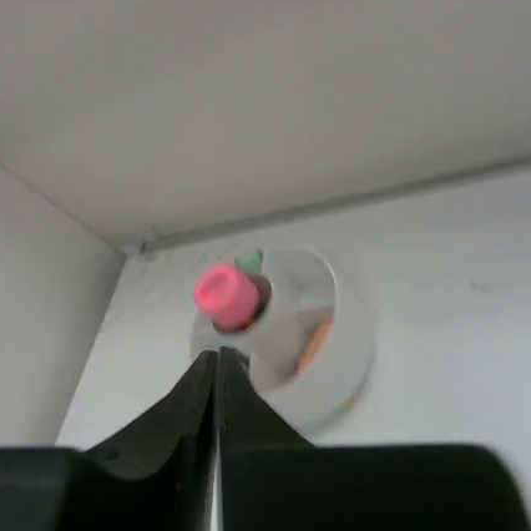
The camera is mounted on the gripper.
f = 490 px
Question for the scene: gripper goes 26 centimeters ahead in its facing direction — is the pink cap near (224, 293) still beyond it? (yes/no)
No.
